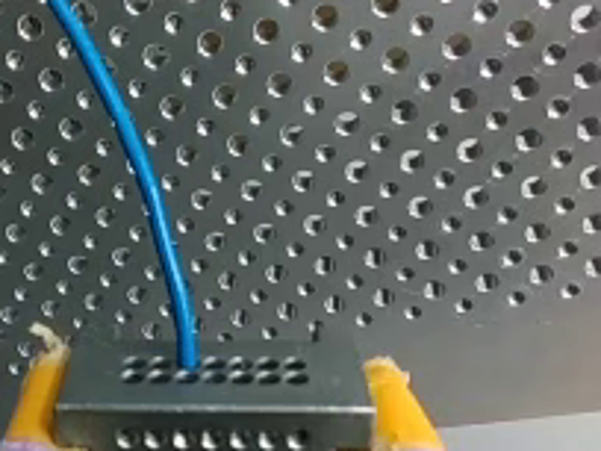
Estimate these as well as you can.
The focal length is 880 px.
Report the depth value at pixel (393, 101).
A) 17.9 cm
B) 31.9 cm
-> B
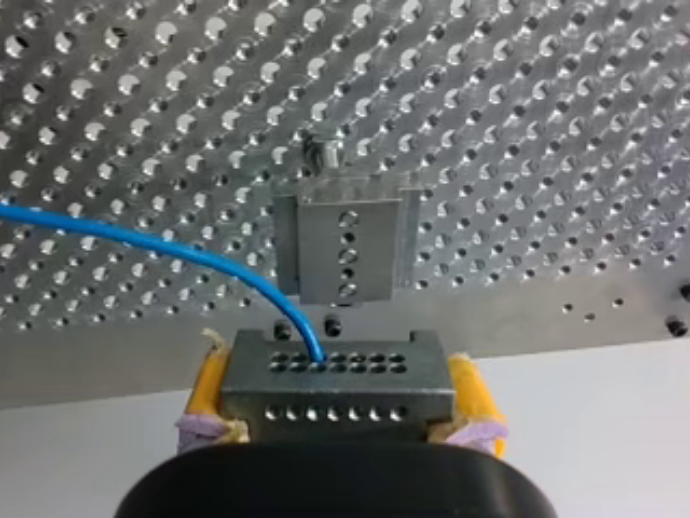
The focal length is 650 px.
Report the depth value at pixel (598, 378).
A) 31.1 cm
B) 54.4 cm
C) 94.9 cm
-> C
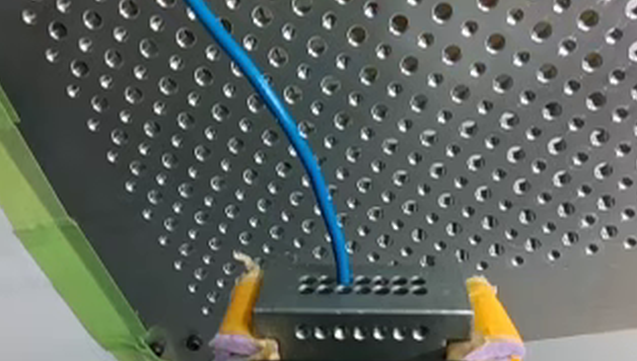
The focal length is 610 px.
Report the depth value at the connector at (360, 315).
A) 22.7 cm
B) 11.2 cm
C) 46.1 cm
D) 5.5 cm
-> B
